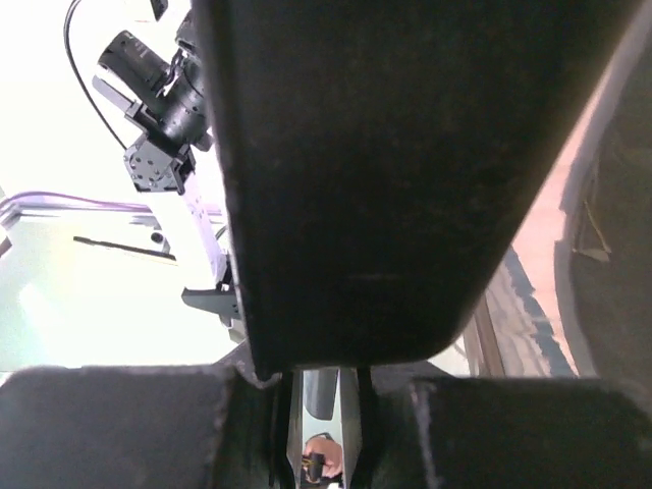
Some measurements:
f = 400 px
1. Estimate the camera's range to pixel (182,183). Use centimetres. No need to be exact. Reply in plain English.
I'd estimate 49 cm.
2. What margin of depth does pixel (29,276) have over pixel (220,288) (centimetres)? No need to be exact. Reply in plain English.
That's about 27 cm.
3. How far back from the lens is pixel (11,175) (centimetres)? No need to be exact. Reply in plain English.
It's about 90 cm away.
